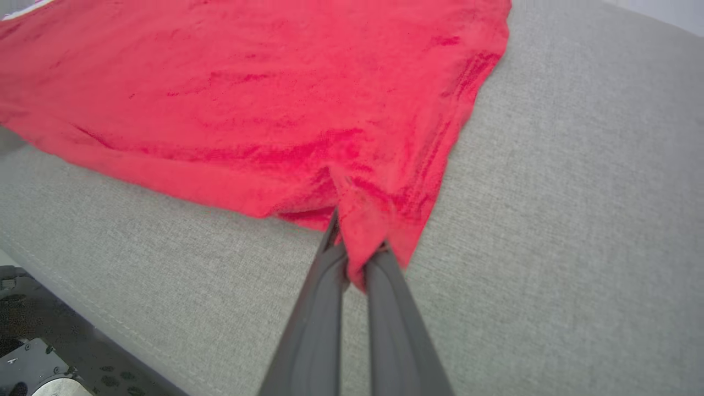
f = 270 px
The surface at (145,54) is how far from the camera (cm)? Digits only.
21.6
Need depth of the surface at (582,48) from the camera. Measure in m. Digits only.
0.232
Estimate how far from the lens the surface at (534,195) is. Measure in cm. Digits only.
16.9
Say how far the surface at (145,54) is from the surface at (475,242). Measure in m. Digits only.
0.290
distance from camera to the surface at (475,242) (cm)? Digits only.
15.8
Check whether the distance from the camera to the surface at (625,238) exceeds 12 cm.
Yes.
